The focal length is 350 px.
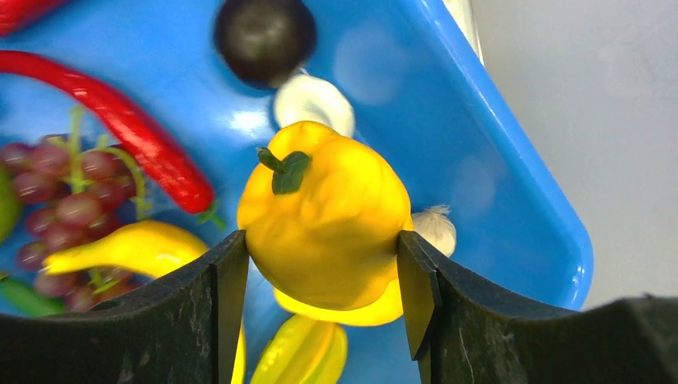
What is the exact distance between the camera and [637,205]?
26.4cm

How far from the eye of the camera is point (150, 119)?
219mm

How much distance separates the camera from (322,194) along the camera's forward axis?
0.408 feet

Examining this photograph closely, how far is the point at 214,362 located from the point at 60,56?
0.23 m

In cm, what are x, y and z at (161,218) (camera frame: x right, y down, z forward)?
(-12.6, 1.7, 24.1)

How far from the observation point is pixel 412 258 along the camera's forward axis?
11.4cm

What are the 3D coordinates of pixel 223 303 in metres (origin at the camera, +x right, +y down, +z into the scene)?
(-0.035, 0.033, 0.103)

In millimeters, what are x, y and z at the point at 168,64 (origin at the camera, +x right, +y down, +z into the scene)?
(-118, -88, 234)

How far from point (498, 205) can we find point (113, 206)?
0.24 metres

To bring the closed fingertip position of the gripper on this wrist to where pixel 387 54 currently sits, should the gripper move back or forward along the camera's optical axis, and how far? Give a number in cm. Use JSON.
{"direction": "forward", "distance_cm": 4.7}

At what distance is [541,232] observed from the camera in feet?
0.70

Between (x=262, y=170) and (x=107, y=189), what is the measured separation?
0.12m

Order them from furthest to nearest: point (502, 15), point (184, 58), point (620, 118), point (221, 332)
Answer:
point (502, 15) → point (620, 118) → point (184, 58) → point (221, 332)

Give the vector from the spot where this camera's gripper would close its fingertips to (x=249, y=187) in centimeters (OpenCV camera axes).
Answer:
(-3.4, -2.1, 0.3)

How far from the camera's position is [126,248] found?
0.20 m

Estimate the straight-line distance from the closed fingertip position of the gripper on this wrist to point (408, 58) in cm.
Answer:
10.8

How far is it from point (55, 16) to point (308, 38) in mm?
155

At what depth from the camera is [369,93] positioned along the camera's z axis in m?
0.24

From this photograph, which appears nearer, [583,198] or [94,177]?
[94,177]

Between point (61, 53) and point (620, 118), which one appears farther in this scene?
point (620, 118)

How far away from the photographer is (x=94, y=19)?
217 mm

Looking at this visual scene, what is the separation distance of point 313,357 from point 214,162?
161mm

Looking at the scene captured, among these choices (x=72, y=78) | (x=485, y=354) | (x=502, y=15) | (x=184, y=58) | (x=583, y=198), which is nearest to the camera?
(x=485, y=354)

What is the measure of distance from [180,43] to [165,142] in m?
0.07

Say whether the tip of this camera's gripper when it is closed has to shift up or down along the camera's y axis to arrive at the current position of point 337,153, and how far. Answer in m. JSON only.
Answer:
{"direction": "up", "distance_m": 0.034}

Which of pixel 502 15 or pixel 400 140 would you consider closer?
pixel 400 140

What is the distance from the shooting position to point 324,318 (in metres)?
0.24
